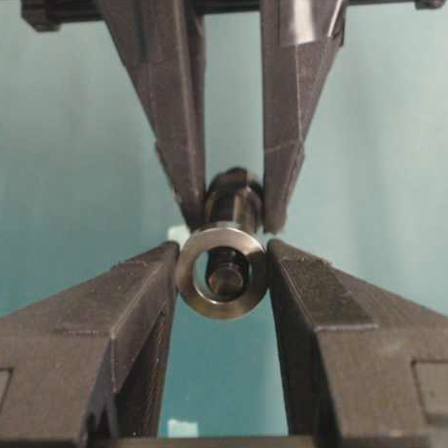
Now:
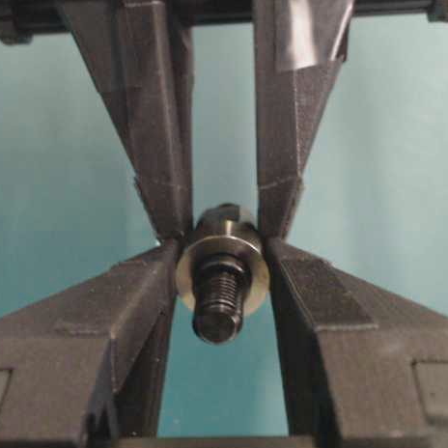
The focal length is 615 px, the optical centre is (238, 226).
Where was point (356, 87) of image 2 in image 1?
[355, 89]
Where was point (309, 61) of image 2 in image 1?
[309, 37]
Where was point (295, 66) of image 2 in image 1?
[297, 41]
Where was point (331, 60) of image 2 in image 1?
[328, 36]
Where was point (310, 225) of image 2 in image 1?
[313, 218]
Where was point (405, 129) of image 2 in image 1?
[402, 128]
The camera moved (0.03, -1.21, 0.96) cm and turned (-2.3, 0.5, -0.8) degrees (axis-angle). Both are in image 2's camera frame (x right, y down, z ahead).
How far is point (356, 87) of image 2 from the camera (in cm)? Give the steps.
In image 1: (355, 89)
Lens distortion: small
With the camera's turn undone = (355, 89) rotated by (2.3, -0.5, 0.8) degrees = (353, 65)
Shift in y = 65 − 87 = -22 px
Pixels from centre = 65 − 226 = -161 px
Depth = (focal length × move down − pixels from centre × move ahead) ÷ shift = (615 × (-1.21) − (-161) × 0.96) ÷ (-22) = (-744.15 − (-154.56)) ÷ (-22) = -589.59 ÷ (-22) = 26.8 cm
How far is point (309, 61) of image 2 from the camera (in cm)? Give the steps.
In image 1: (309, 37)
Lens distortion: small
With the camera's turn undone = (309, 37) rotated by (2.3, -0.5, 0.8) degrees = (307, 11)
Shift in y = 11 − 61 = -50 px
Pixels from centre = 11 − 226 = -215 px
Depth = (focal length × move down − pixels from centre × move ahead) ÷ shift = (615 × (-1.21) − (-215) × 0.96) ÷ (-50) = (-744.15 − (-206.4)) ÷ (-50) = -537.75 ÷ (-50) = 10.8 cm
